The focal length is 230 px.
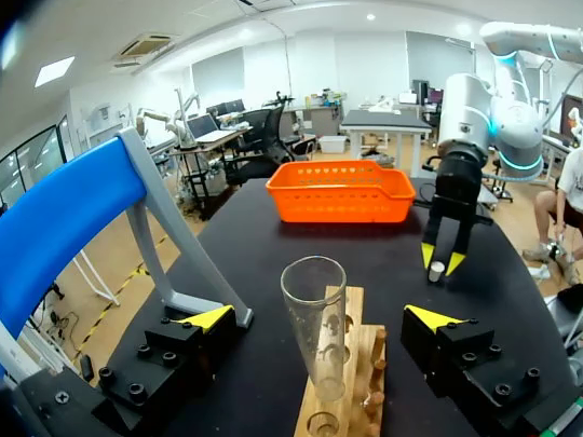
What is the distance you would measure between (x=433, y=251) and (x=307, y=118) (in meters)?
3.837

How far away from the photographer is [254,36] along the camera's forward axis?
3.628 metres

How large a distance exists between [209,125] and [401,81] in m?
4.145

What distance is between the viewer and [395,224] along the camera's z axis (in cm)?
42.7

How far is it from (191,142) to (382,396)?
2.342 m

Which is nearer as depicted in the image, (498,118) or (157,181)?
(157,181)

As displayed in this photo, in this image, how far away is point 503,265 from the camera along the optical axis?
269 mm

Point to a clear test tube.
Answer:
(314, 290)

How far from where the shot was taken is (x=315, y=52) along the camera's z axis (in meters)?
3.940

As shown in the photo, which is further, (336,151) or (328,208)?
(336,151)

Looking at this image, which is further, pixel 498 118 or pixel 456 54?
pixel 456 54

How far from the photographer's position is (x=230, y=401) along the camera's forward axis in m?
0.191

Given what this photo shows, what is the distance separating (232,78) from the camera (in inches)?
189.19

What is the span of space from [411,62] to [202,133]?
458.7 cm

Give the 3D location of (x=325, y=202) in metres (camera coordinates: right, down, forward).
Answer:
(0.065, -0.031, 0.435)

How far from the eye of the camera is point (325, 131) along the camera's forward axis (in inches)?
142.33

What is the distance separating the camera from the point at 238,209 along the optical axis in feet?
1.899

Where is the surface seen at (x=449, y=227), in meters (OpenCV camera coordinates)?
(0.324, 0.016, 0.391)

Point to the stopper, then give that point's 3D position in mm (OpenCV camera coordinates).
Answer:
[437,270], at (209, 75, 276)
